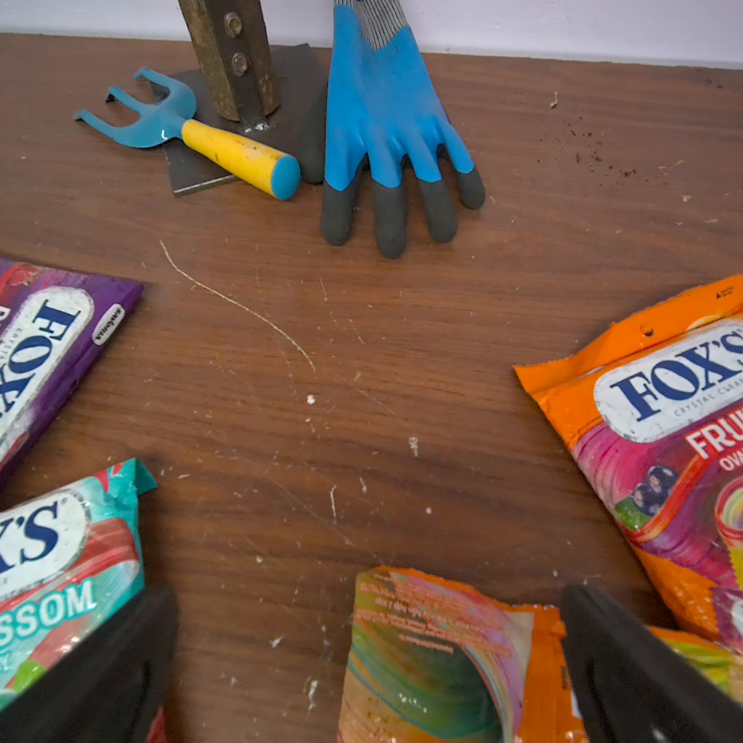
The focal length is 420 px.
What 3D move, in the hand's own frame, puts the fingertips on the face-down orange bag @ (433, 663)?
[a] 2.9 cm left; 6.7 cm down; 2.9 cm forward
[b] 2.9 cm left; 6.7 cm up; 2.9 cm forward
[c] 2.9 cm right; 6.7 cm up; 2.9 cm forward
[d] 2.9 cm right; 6.7 cm down; 2.9 cm forward
[d] 2.9 cm right; 6.7 cm down; 2.9 cm forward

